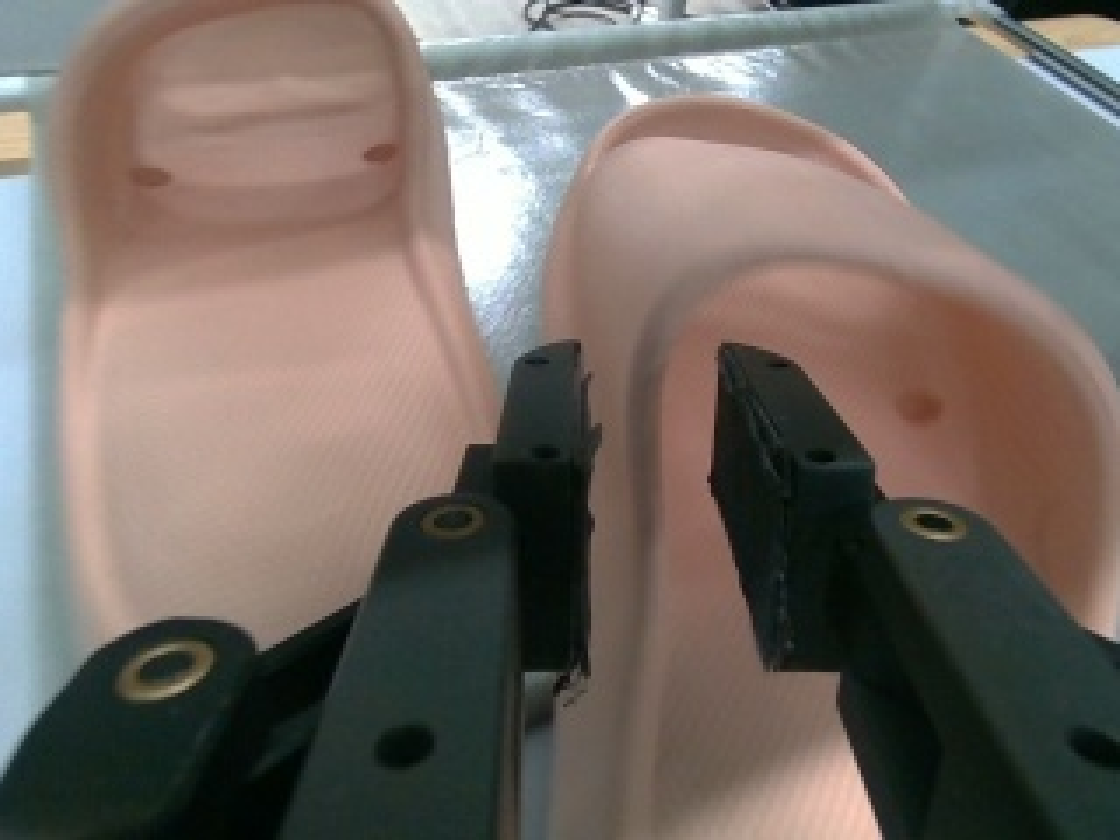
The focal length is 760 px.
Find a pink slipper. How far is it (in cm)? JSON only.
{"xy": [278, 400], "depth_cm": 15.7}
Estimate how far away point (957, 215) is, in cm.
28.1
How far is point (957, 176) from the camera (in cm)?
29.9
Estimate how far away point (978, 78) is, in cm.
35.6
